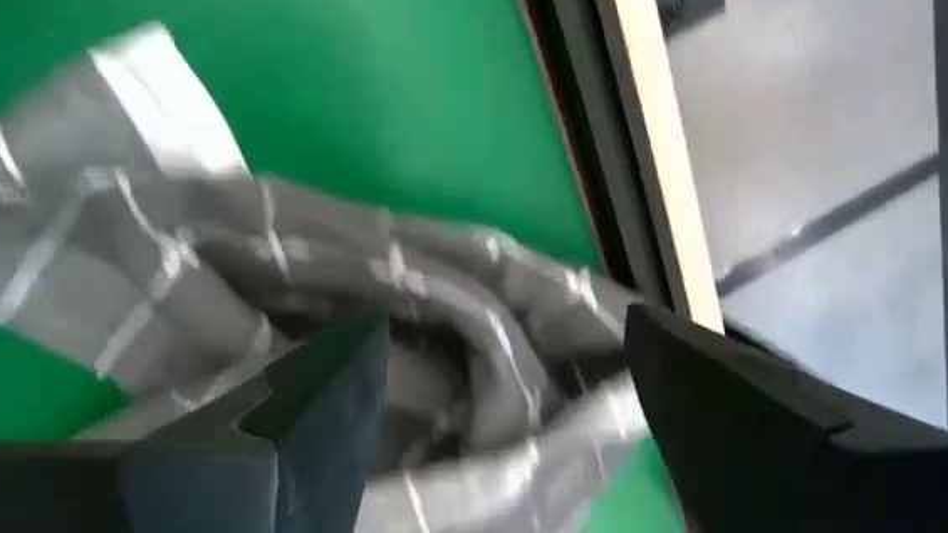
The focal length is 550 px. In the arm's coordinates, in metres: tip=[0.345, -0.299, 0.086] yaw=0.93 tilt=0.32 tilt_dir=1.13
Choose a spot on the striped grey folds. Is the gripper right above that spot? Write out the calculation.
Striped grey folds: pixel (339, 292)
Where the gripper would land: (449, 248)
Gap right in the picture ≈ -0.031 m
Gap up in the picture ≈ -0.008 m
Picture right, in the arm's axes = (cos(yaw), sin(yaw)) = (cos(0.93), sin(0.93)) = (0.598, 0.802)
Picture up, in the arm's axes = (-sin(yaw), cos(yaw)) = (-0.802, 0.598)
Move = gap right × picture right + gap up × picture up = -0.031 × (0.598, 0.802) + (-0.008) × (-0.802, 0.598) = (-0.012, -0.030) m
New position = tip + move = (0.345, -0.299) + (-0.012, -0.030) = (0.333, -0.329) m
Distance to move = √((-0.012)² + (-0.030)²) = 0.032 m
Lined up (within 0.02 m)? 0.032 ≥ 0.02, so no
